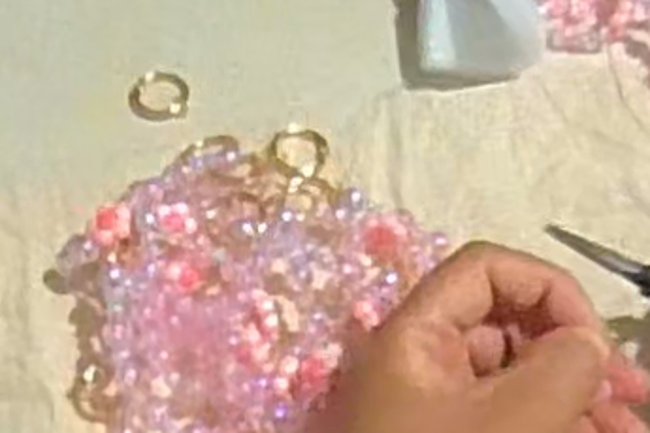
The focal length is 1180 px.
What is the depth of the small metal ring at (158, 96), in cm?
46.9
